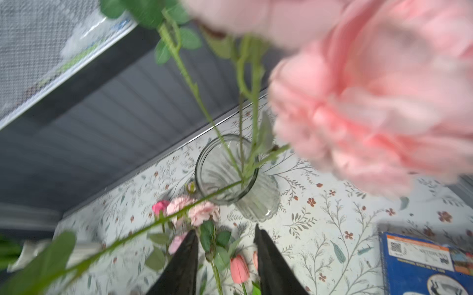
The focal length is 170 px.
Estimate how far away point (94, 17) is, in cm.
23.5
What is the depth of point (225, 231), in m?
0.39
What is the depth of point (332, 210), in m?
0.34
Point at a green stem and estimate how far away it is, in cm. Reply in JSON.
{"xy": [163, 31], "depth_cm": 19.2}
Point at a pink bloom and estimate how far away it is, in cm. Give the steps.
Pixel: (204, 210)
Endpoints: (189, 216), (219, 209)
Apparent size = √((219 - 189)² + (216 - 209)²) = 31 px
Real size ≈ 7.5 cm
Depth = focal length × real size / apparent size = 170 × 7.5 / 31 = 41.1 cm
